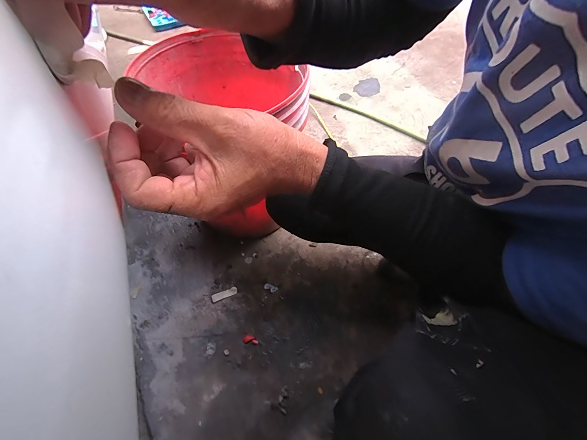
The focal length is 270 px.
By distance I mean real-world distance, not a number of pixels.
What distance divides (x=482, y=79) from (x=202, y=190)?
0.623 feet

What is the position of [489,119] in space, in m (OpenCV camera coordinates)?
(0.129, -0.066, 0.179)

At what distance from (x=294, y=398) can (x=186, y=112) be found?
544mm

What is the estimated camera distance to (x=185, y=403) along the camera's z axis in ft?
1.711

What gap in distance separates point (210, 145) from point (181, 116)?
2.2cm

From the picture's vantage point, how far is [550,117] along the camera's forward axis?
0.143m

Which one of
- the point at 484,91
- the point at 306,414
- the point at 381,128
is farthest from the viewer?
the point at 381,128

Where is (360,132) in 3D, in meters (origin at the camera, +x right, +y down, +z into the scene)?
(0.225, -0.296, 0.913)

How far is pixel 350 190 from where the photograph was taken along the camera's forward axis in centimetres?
19.2

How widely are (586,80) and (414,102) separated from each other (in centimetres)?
99.5

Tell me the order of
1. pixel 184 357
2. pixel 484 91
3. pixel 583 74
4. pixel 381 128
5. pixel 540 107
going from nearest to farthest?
1. pixel 583 74
2. pixel 540 107
3. pixel 484 91
4. pixel 184 357
5. pixel 381 128

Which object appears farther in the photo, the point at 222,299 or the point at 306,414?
the point at 222,299

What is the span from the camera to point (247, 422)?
1.670ft

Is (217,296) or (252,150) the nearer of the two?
(252,150)

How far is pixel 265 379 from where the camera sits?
1.766 ft

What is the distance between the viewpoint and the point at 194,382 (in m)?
0.541

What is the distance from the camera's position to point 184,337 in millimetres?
581

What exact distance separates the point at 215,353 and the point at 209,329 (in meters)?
0.052

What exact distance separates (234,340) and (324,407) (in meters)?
0.218

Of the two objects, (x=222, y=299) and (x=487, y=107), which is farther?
(x=222, y=299)

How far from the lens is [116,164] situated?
153 mm

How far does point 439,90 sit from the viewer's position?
1.032m

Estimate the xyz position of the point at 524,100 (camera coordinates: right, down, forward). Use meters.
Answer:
(0.132, -0.068, 0.154)
